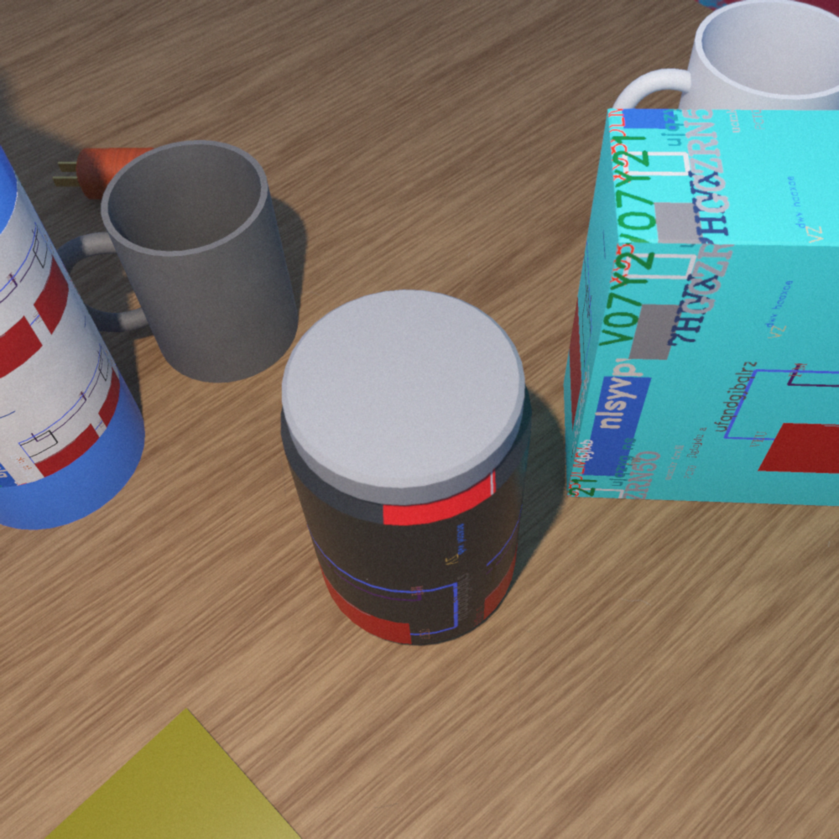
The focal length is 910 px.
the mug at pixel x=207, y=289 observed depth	0.40 m
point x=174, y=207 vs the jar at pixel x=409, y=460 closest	The jar at pixel x=409, y=460
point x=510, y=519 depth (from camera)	0.33 m
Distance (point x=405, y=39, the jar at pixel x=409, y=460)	0.44 m
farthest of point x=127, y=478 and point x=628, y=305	Point x=127, y=478
